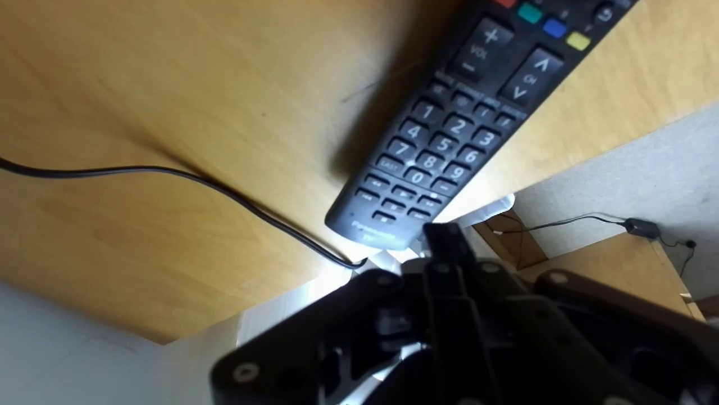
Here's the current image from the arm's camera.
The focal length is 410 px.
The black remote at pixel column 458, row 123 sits 16.8 cm from the camera.
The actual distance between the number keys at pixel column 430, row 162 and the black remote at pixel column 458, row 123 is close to 2.2 cm.
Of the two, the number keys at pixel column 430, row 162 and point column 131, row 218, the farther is point column 131, row 218.
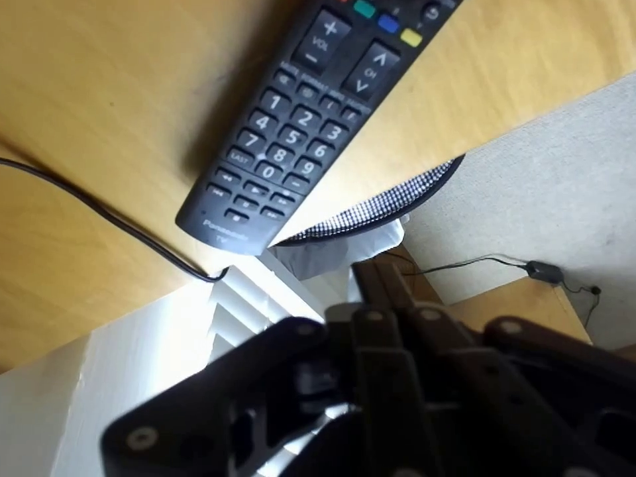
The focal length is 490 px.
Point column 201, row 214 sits 23.5 cm from the camera.
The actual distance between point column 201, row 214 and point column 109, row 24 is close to 9.1 cm.
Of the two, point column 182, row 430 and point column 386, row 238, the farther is point column 386, row 238.
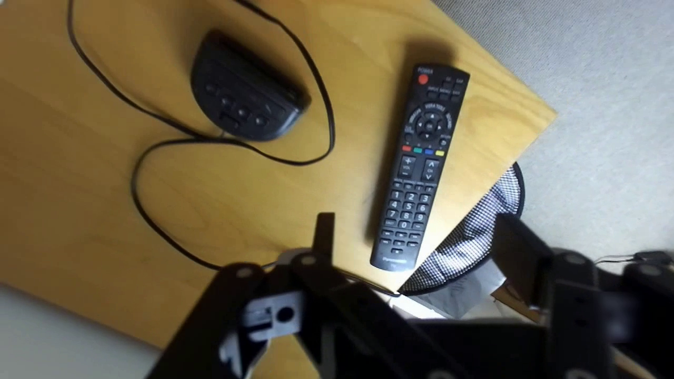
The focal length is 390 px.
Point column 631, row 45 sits 109.0 cm from the camera.
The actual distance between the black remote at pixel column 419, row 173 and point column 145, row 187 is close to 27.0 cm.
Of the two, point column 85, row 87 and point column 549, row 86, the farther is point column 549, row 86.
